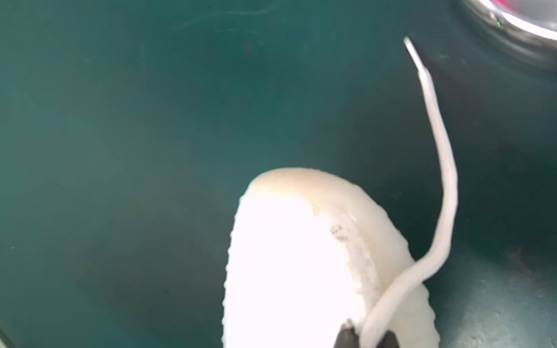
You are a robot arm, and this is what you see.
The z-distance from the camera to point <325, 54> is 18.8 cm.
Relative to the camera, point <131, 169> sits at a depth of 27.7 cm.
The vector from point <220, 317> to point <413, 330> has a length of 15.1 cm.
